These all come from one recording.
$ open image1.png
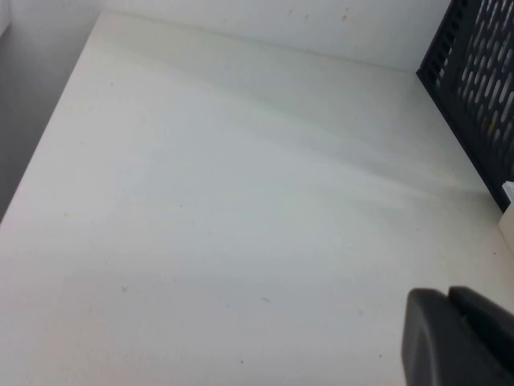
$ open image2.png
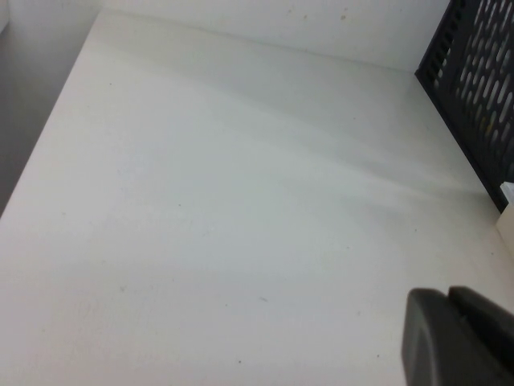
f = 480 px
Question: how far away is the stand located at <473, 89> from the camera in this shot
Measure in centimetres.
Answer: 48.3 centimeters

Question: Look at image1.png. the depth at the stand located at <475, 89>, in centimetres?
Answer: 48.6 centimeters

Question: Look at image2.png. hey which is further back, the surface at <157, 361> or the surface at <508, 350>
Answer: The surface at <157, 361>

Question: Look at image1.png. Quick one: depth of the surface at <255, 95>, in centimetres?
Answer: 47.8 centimeters

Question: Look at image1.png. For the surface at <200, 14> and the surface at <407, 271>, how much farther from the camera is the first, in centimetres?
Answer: 20.0 centimeters

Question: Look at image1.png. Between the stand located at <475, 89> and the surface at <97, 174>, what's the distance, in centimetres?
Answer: 37.1 centimeters

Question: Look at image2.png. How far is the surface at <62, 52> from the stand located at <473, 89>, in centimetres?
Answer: 44.5 centimeters

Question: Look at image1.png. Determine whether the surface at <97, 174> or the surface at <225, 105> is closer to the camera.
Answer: The surface at <97, 174>

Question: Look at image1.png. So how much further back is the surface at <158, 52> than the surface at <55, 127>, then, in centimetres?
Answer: 12.7 centimeters

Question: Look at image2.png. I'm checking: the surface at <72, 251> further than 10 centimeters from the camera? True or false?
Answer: True

